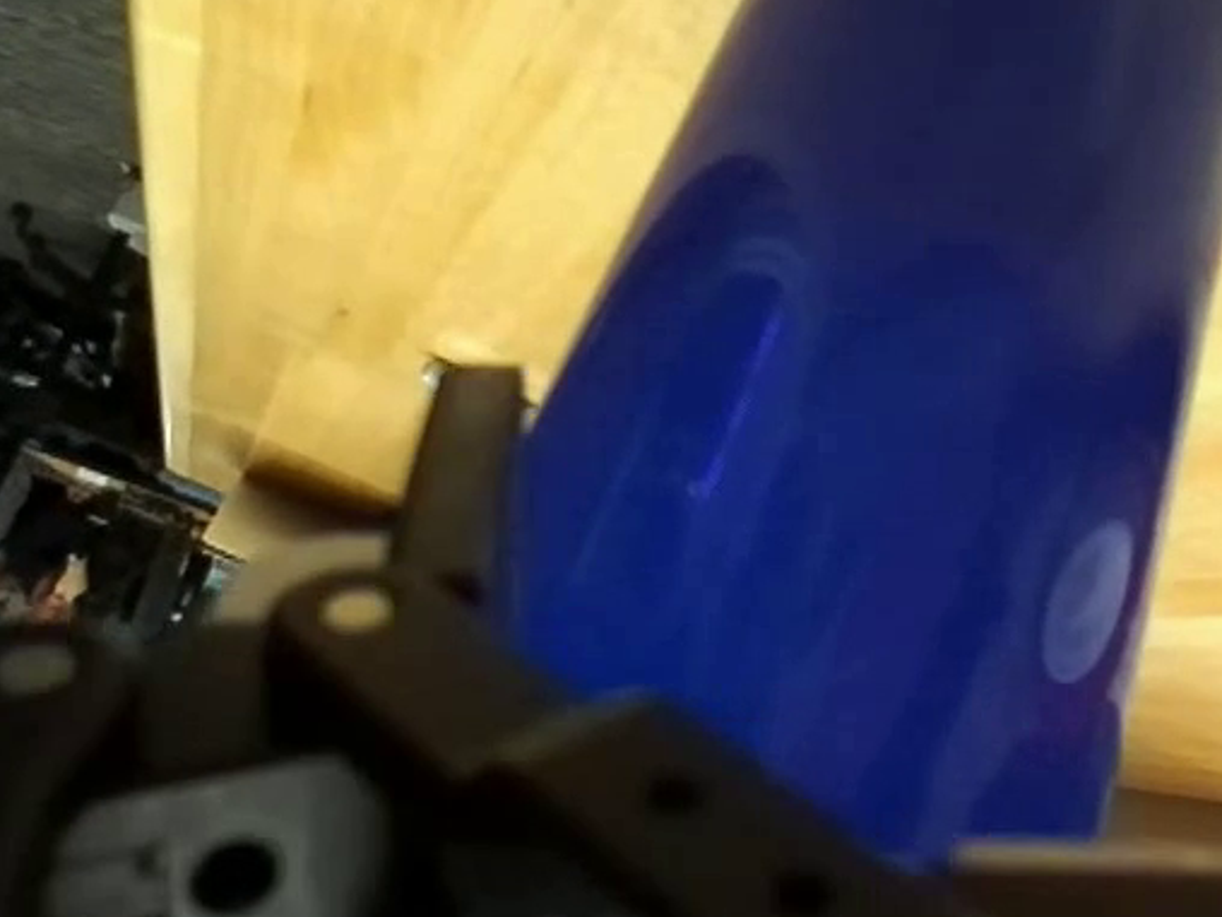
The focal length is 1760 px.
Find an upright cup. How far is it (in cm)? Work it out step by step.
Location: (924, 335)
Edges: (620, 258), (1189, 371)
Size in the image = sqrt((1189 - 620)**2 + (371 - 258)**2) = 580 px
True size ~ 6.5 cm
Distance from the camera = focal length * true size / size in the image = 1760 * 6.5 / 580 = 19.7 cm
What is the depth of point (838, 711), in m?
0.17
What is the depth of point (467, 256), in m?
0.49
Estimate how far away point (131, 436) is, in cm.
486.0
